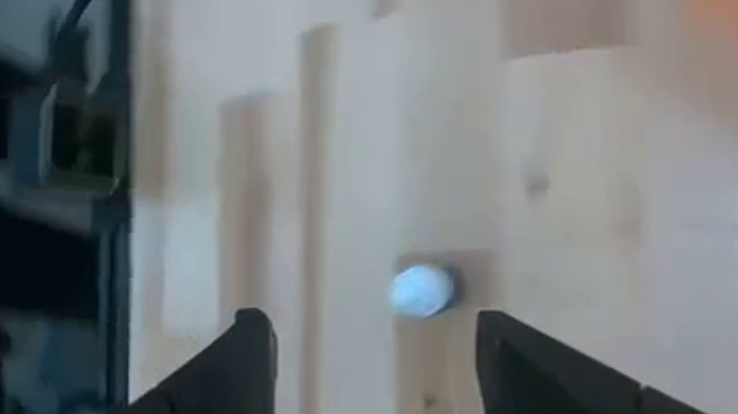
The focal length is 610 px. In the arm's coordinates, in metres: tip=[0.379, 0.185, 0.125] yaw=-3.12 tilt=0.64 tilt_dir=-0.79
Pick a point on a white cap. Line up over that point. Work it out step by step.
White cap: pixel (422, 288)
Going straight down, the gripper lands at: (507, 307)
Gap right in the image ≈ -0.021 m
Gap up in the image ≈ 0.007 m
Image right, in the arm's axes = (cos(yaw), sin(yaw)) = (cos(-3.12), sin(-3.12)) = (-1.000, -0.022)
Image up, in the arm's axes = (-sin(yaw), cos(yaw)) = (0.022, -1.000)
Move = gap right × image right + gap up × image up = -0.021 × (-1.000, -0.022) + 0.007 × (0.022, -1.000) = (0.021, -0.007) m
Target = tip + move = (0.379, 0.185) + (0.021, -0.007) = (0.400, 0.178) m
Length of the move = √(0.021² + (-0.007)²) = 0.022 m
Lined up before moving (within 0.02 m)? 0.022 ≥ 0.02, so no
